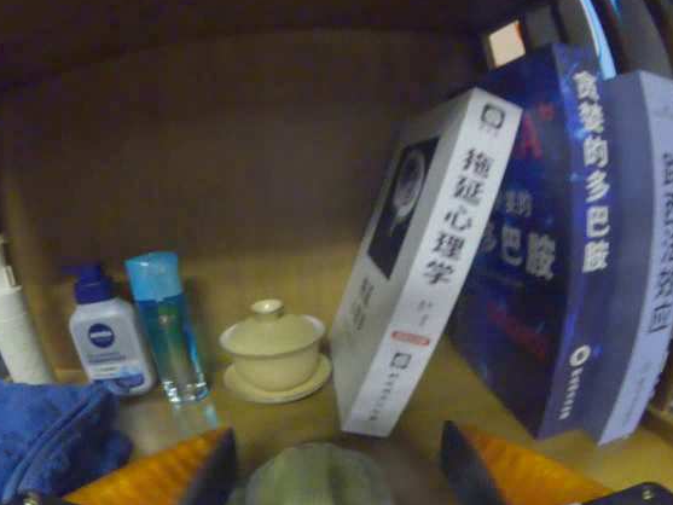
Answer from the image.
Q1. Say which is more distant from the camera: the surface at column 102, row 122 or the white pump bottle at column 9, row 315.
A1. surface at column 102, row 122

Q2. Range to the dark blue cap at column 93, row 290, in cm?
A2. 27.4

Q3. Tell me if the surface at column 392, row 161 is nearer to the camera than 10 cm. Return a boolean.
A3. False

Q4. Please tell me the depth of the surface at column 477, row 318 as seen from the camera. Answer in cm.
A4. 29.9

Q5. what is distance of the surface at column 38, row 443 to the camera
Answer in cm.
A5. 13.9

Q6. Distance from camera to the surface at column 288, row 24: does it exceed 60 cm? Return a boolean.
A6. False

